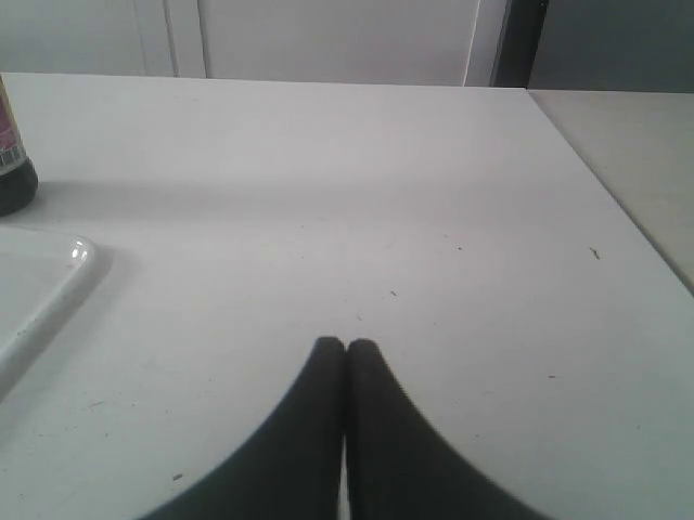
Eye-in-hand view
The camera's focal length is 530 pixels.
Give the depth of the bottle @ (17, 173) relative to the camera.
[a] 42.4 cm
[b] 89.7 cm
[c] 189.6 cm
a
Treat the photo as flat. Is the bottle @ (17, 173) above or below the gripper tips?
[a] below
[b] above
b
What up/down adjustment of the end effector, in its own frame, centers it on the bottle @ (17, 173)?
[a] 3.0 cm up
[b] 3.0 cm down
b
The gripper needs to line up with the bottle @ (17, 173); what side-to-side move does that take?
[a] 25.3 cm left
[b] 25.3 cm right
a
